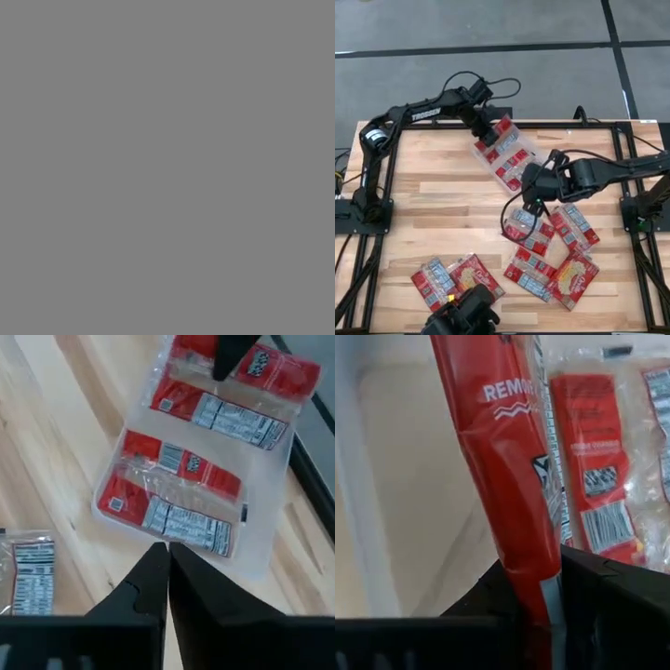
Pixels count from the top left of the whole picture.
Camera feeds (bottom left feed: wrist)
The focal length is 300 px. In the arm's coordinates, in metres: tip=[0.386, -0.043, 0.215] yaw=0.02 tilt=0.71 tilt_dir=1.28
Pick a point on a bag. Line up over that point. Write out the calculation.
Bag: at (174, 498)
Spot straight below the gripper: (96, 584)
Error right in the picture: about 0.086 m
Error up in the picture: about 0.099 m
Picture right, in the arm's axes = (cos(yaw), sin(yaw)) = (cos(0.02), sin(0.02)) = (1.000, 0.020)
Picture up, in the arm's axes = (-sin(yaw), cos(yaw)) = (-0.020, 1.000)
Move = error right * picture right + error up * picture up = 0.086 * (1.000, 0.020) + 0.099 * (-0.020, 1.000) = (0.084, 0.101) m
Target = tip + move = (0.386, -0.043) + (0.084, 0.101) = (0.470, 0.058) m
Length of the move = sqrt(0.084^2 + 0.101^2) = 0.131 m
Lined up to begin with (within 0.02 m)? 0.131 >= 0.02, so no
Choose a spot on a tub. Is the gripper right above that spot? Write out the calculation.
Tub: at (258, 544)
Spot straight below the gripper: (96, 584)
Error right in the picture: about 0.201 m
Error up in the picture: about 0.052 m
Picture right, in the arm's axes = (cos(yaw), sin(yaw)) = (cos(0.02), sin(0.02)) = (1.000, 0.020)
Picture up, in the arm's axes = (-sin(yaw), cos(yaw)) = (-0.020, 1.000)
Move = error right * picture right + error up * picture up = 0.201 * (1.000, 0.020) + 0.052 * (-0.020, 1.000) = (0.200, 0.056) m
Target = tip + move = (0.386, -0.043) + (0.200, 0.056) = (0.586, 0.013) m
Length of the move = sqrt(0.200^2 + 0.056^2) = 0.208 m
Lined up (within 0.02 m)? 0.208 >= 0.02, so no
